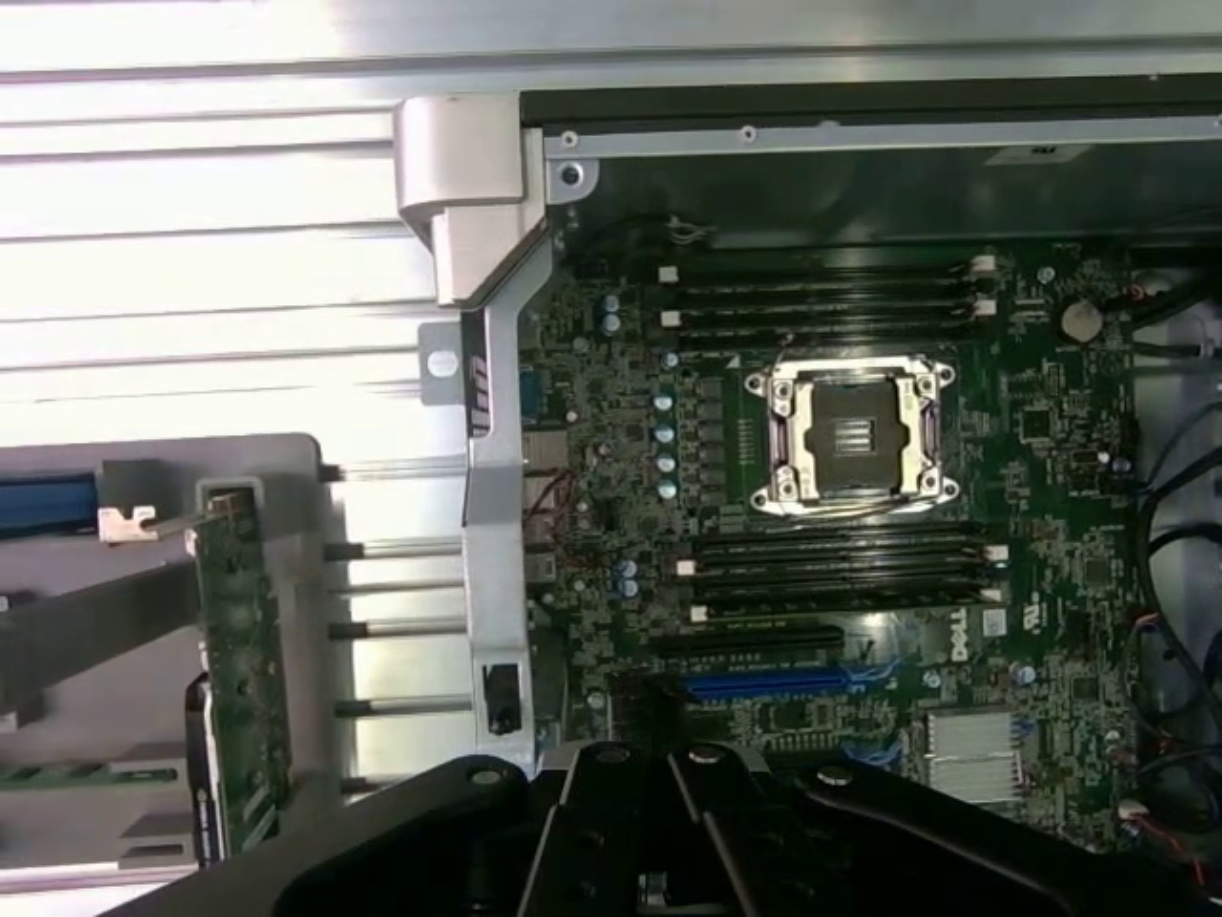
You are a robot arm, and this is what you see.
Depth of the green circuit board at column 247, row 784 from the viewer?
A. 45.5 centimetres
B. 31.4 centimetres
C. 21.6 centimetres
B. 31.4 centimetres
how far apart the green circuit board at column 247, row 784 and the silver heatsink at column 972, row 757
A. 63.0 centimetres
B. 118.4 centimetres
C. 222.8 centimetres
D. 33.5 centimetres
D. 33.5 centimetres
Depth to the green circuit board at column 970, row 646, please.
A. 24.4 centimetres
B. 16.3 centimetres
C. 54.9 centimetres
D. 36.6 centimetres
D. 36.6 centimetres
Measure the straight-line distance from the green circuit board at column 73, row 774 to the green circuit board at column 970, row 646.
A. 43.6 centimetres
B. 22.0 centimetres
A. 43.6 centimetres
